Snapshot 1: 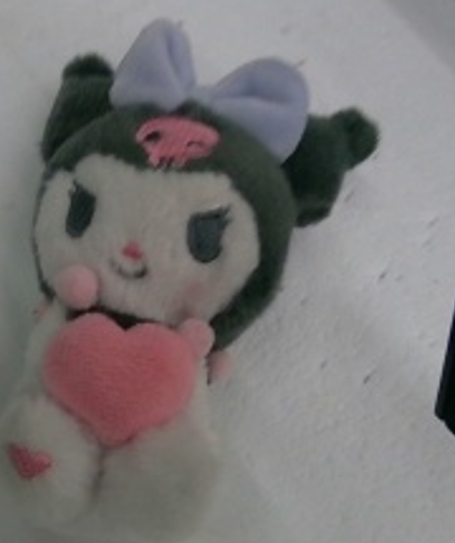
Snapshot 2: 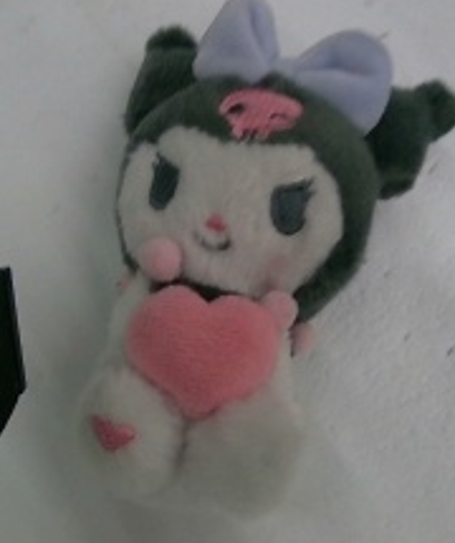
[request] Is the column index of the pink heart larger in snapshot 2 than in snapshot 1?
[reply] yes
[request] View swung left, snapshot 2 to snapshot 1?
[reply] no
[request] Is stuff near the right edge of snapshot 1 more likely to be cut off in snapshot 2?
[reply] yes
